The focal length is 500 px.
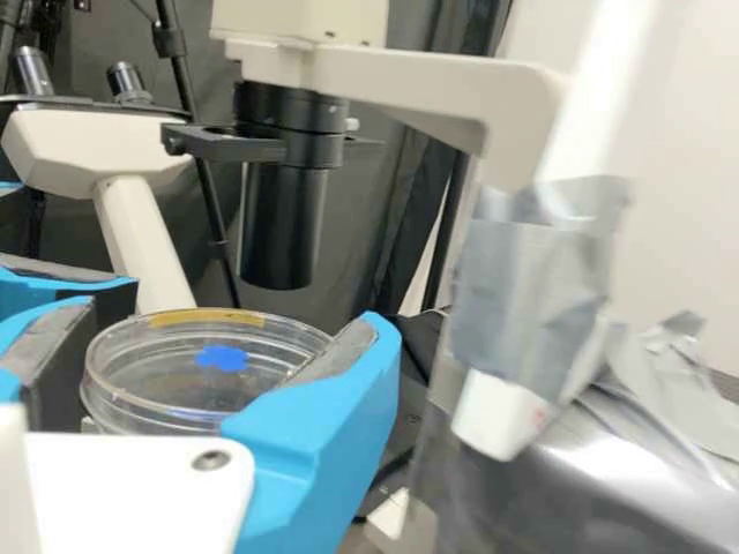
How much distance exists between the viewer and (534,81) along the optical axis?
161 millimetres

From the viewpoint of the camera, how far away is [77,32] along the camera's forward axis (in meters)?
0.653

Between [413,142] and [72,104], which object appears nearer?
[72,104]

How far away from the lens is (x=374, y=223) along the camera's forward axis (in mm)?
1106

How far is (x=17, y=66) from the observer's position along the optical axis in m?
0.399

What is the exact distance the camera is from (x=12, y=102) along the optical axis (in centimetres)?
37.6

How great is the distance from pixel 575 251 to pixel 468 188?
3.091 feet

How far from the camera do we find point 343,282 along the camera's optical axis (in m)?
1.130

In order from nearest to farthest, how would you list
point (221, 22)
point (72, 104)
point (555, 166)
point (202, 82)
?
point (555, 166)
point (221, 22)
point (72, 104)
point (202, 82)

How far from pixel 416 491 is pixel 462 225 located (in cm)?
91.1

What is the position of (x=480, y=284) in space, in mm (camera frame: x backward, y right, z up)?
(-166, 35, -3)

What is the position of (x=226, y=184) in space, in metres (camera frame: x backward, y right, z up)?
(-0.952, -0.278, 0.175)

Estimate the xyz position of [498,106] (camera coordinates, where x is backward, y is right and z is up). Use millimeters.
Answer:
(-170, 42, 57)

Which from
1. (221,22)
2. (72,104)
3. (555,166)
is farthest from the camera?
(72,104)

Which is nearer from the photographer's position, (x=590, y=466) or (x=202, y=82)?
(x=590, y=466)

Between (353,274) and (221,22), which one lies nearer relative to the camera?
(221,22)

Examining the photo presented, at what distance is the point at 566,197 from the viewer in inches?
6.08

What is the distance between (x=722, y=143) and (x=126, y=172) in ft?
2.789

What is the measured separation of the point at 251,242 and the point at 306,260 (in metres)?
0.032

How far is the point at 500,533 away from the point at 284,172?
0.189m

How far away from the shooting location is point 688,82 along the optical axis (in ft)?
2.670

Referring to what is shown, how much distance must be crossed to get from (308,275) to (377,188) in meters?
0.792

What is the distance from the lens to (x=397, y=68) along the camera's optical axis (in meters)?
0.197
